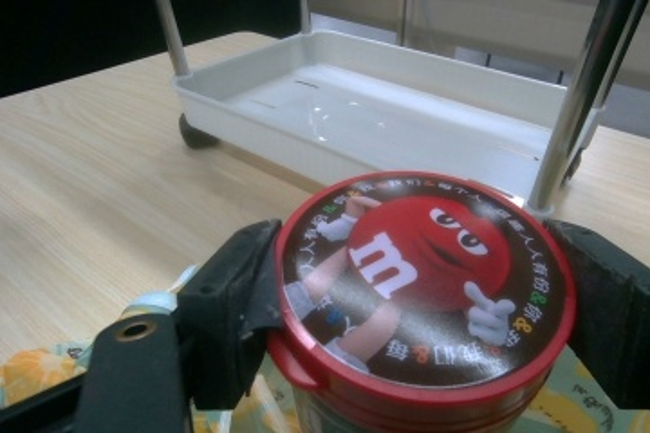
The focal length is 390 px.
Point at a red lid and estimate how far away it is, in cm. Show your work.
Location: (427, 296)
Edge pixels: (284, 288), (573, 288)
Span in the image = 573 - 284 = 289 px
Real span: about 5.8 cm
Distance = focal length * real span / span in the image = 390 * 5.8 / 289 = 7.8 cm
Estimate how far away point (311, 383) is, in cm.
6.7
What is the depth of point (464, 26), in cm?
171.9
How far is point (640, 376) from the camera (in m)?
0.07
